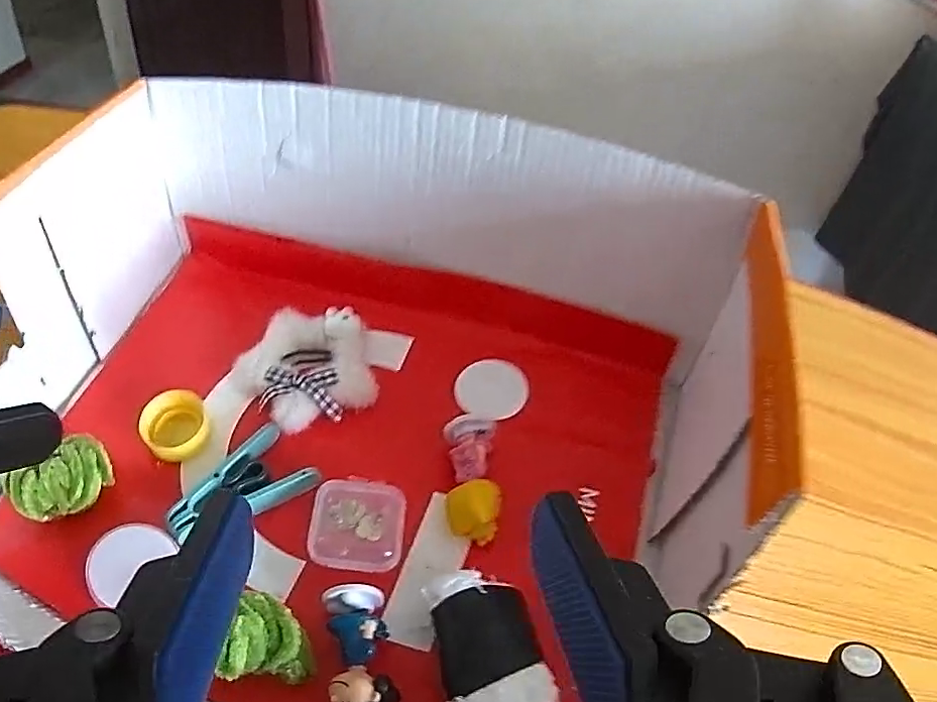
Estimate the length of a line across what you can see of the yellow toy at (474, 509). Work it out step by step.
Physical size ≈ 2.4 cm
Edge pixels: (474, 479), (474, 542)
Apparent size = 542 − 479 = 63 px
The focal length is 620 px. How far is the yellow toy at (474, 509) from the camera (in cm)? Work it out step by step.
Depth = focal length × physical size ÷ apparent size = 620 × 2.4 ÷ 63 = 23.6 cm
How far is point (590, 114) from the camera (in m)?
1.248
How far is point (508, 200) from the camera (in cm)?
24.8
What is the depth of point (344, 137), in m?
0.257
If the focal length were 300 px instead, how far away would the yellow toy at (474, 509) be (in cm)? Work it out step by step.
Depth = focal length × physical size ÷ apparent size = 300 × 2.4 ÷ 63 = 11.4 cm
